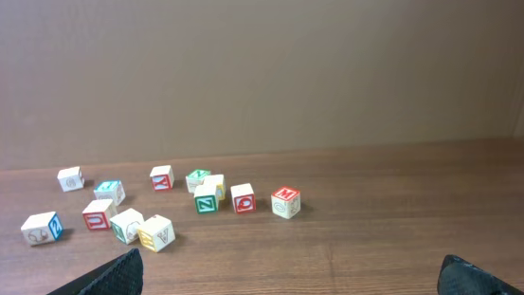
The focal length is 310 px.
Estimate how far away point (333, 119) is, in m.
0.612
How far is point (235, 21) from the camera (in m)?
0.528
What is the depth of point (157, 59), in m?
0.549
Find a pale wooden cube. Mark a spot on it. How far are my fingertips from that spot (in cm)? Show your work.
Where the fingertips would meet: pixel (290, 269), depth: about 9.5 cm
Pale wooden cube: pixel (42, 228), depth: about 39.1 cm
Ahead = object depth - fingertip depth = 39.1 - 9.5 = 29.6 cm
Right of the fingertips: about -32.0 cm
Down from the fingertips: about 5.7 cm
Total distance = sqrt(ahead^2 + right^2 + down^2) = sqrt(29.6^2 + (-32.0)^2 + 5.7^2) = 44.0 cm
